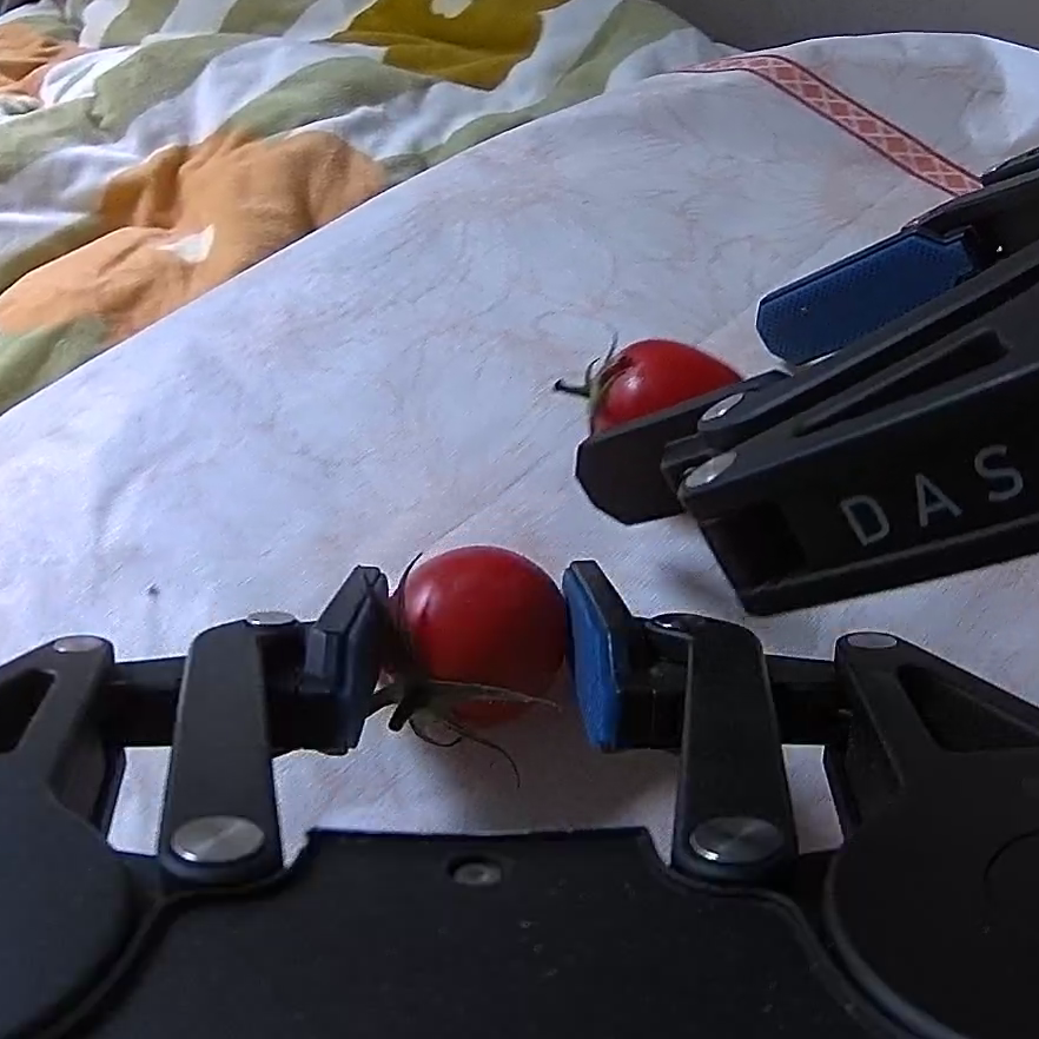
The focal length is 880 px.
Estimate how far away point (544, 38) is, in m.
0.682
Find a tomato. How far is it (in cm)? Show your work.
Location: (480, 615)
Edge pixels: (470, 682), (493, 547)
Size in the image = sqrt((493 - 470)^2 + (682 - 547)^2) = 137 px
Physical size: about 2.2 cm
Depth = focal length * physical size / size in the image = 880 * 2.2 / 137 = 14.1 cm
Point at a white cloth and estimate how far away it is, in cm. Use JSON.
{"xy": [356, 403], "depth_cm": 21.4}
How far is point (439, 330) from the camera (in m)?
0.230
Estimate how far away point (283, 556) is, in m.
0.183
